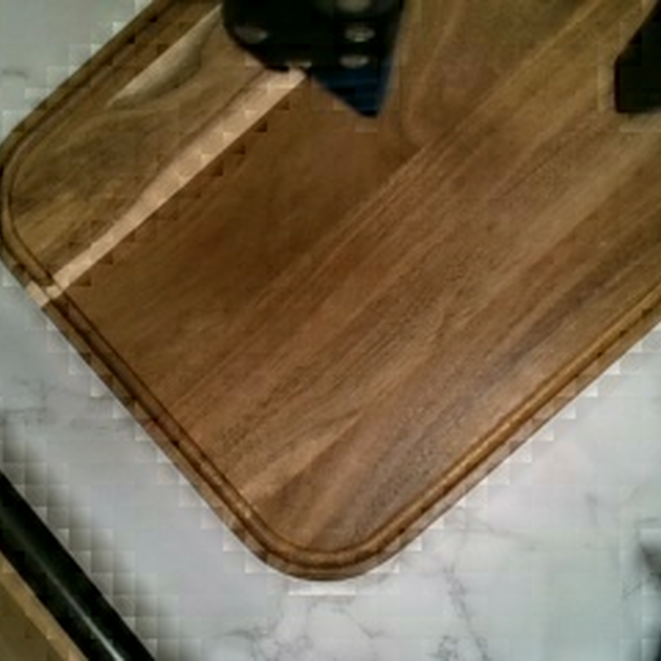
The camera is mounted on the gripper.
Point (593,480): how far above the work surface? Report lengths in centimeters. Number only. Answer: 0.0
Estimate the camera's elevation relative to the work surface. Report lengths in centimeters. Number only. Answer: 46.3
